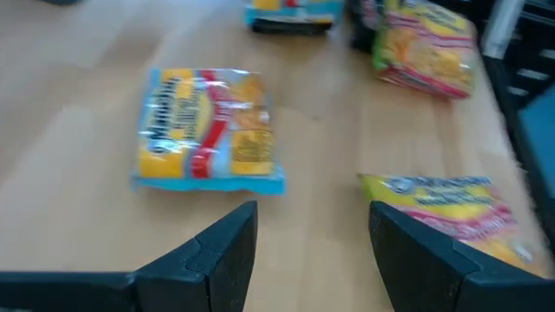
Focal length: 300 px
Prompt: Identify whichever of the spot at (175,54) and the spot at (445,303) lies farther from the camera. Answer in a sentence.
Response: It's the spot at (175,54).

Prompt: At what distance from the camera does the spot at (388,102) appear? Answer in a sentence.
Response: The depth is 13.8 inches.

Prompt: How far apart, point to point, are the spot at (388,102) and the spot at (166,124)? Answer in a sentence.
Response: That's roughly 9.9 inches.

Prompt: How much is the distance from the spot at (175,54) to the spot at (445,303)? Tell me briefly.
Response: Roughly 13.5 inches.

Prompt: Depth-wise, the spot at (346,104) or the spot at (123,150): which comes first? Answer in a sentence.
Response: The spot at (123,150) is nearer the lens.

